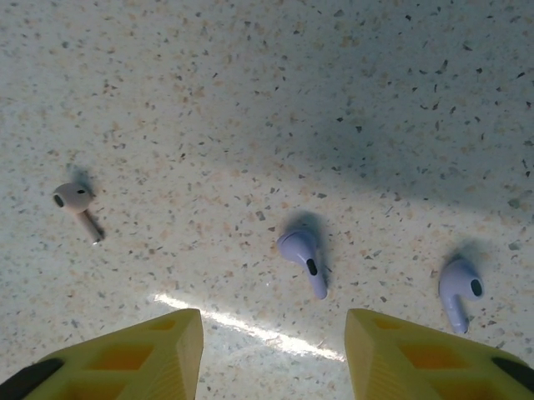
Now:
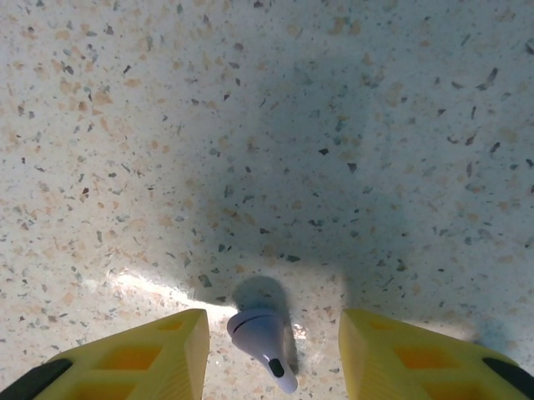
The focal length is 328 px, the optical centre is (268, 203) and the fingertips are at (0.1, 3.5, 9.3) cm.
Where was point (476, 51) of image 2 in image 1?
[432, 50]
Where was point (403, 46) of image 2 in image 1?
[386, 50]
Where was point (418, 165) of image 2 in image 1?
[402, 125]
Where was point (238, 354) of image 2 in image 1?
[283, 273]
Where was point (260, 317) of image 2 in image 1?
[300, 232]
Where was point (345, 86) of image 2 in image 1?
[352, 77]
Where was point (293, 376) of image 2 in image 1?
[324, 285]
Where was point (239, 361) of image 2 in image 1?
[284, 279]
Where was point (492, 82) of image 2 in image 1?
[445, 69]
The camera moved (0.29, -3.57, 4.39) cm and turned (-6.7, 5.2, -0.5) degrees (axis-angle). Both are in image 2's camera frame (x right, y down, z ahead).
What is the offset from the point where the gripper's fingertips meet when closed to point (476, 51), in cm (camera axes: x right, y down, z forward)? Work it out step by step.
In image 1: (432, 50)
Lens distortion: small
Corrected for the turn = (432, 50) rotated by (6.7, -5.2, 0.5) degrees = (407, 9)
Parallax in x = 407 - 476 = -69 px
Pixels from centre = 407 - 268 = 139 px
Depth = (focal length * move right - pixels from centre * move ahead) / parallax = (328 * 0.29 - 139 * 4.39) / (-69) = (95.12 - 610.21) / (-69) = -515.09 / (-69) = 7.5 cm
Right of the camera = (x - centre x) * depth / focal length = (476 - 268) * 7.5 / 328 = 4.8 cm
Down from the camera = (y - centre y) * depth / focal length = (51 - 203) * 7.5 / 328 = -3.5 cm
Offset = (right, down, depth) - fingertips = (4.8, -3.5, 7.5) - (0.1, 3.5, 9.3) = (4.7, -7.0, -1.8) cm
Would closing now pinch that exact spot? no
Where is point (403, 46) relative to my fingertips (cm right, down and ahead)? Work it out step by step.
In image 1: (386, 50)
Lens distortion: small
Corrected for the turn = (386, 50) rotated by (6.7, -5.2, 0.5) degrees = (361, 7)
Parallax in x = 361 - 403 = -42 px
Pixels from centre = 361 - 268 = 93 px
Depth = (focal length * move right - pixels from centre * move ahead) / parallax = (328 * 0.29 - 93 * 4.39) / (-42) = (95.12 - 408.27) / (-42) = -313.15 / (-42) = 7.5 cm
Right of the camera = (x - centre x) * depth / focal length = (403 - 268) * 7.5 / 328 = 3.1 cm
Down from the camera = (y - centre y) * depth / focal length = (46 - 203) * 7.5 / 328 = -3.6 cm
Offset = (right, down, depth) - fingertips = (3.1, -3.6, 7.5) - (0.1, 3.5, 9.3) = (3.0, -7.1, -1.8) cm
Would closing now pinch that exact spot? no
